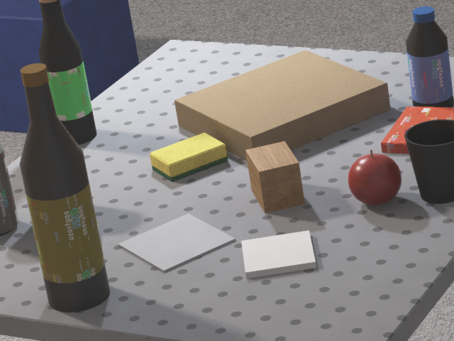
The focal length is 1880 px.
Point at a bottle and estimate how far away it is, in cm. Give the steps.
Position in the image: (428, 62)
Opposite edges: (423, 6), (433, 107)
Apparent size = sqrt((433 - 423)^2 + (107 - 6)^2) = 101 px
True size ≈ 14.1 cm
Depth = focal length * true size / apparent size = 1880 * 14.1 / 101 = 262.5 cm
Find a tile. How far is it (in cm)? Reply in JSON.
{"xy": [176, 242], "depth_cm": 237.4}
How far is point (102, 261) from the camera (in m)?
2.257
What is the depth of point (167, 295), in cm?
225.7
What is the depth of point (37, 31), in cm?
430.0
